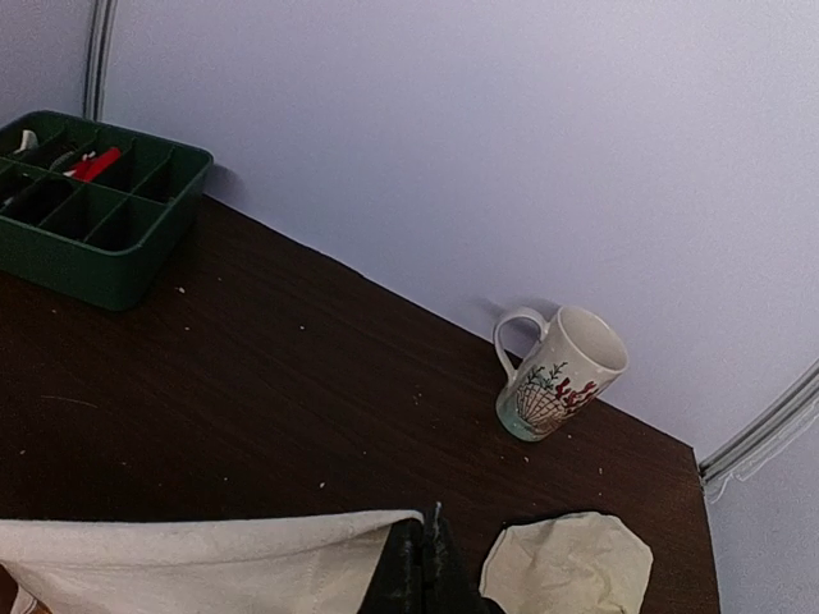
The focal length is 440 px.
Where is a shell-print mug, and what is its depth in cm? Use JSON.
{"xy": [579, 354], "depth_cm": 37.6}
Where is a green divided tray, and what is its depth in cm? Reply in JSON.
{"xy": [74, 255], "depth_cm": 29.9}
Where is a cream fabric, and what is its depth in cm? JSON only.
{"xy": [579, 563], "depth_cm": 33.3}
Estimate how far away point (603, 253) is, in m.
0.472
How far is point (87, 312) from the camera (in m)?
0.340
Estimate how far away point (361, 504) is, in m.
0.332
